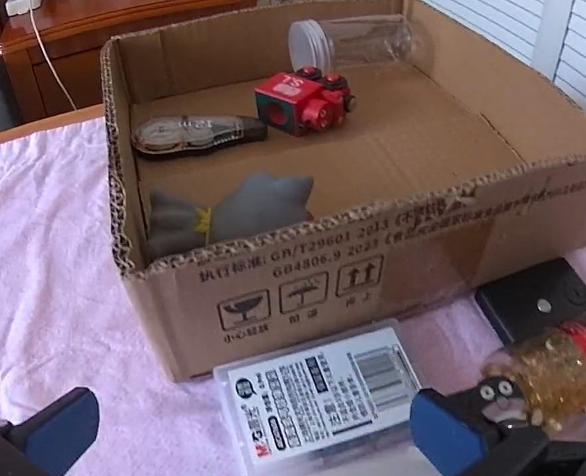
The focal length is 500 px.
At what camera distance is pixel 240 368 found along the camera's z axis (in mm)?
205

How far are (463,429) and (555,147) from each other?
230 millimetres

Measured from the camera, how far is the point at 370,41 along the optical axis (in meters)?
0.367

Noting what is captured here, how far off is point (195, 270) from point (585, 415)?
6.46 inches

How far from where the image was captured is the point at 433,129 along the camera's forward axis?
321 mm

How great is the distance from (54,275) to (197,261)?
0.140 m

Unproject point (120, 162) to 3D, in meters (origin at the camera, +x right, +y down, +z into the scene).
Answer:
(-0.077, -0.035, 0.211)

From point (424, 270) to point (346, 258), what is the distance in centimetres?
4.6

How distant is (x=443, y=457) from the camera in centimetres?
11.1

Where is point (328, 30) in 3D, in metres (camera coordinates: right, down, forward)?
(0.029, -0.155, 0.348)

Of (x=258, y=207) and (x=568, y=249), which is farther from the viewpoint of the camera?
(x=568, y=249)

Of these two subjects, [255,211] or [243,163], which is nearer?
[255,211]

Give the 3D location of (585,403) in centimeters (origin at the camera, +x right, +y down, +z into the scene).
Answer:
(11.8, 6.3, 16.5)

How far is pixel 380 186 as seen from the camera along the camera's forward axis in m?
0.281

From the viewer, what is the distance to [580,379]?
0.543 ft

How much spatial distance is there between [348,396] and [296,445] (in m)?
0.030

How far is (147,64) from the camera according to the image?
0.346 meters

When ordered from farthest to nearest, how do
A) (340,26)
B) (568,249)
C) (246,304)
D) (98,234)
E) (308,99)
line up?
(340,26) → (308,99) → (98,234) → (568,249) → (246,304)

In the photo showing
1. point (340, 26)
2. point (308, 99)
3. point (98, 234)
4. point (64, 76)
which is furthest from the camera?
point (64, 76)

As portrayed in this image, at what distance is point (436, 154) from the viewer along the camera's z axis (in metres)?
0.302

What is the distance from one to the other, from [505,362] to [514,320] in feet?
0.199

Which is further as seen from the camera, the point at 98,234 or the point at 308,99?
the point at 308,99

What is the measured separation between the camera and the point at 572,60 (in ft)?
1.874
